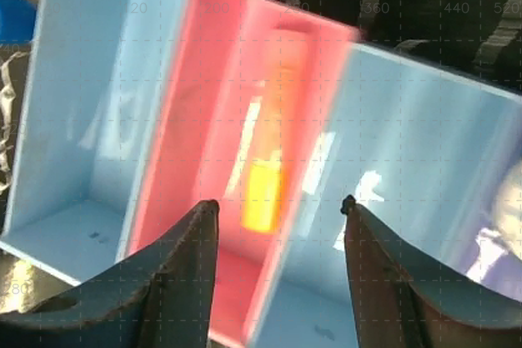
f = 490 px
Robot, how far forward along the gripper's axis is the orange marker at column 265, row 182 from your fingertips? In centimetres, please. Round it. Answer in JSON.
{"estimate_cm": 9}
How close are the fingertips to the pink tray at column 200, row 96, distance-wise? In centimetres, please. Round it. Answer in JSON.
{"estimate_cm": 13}
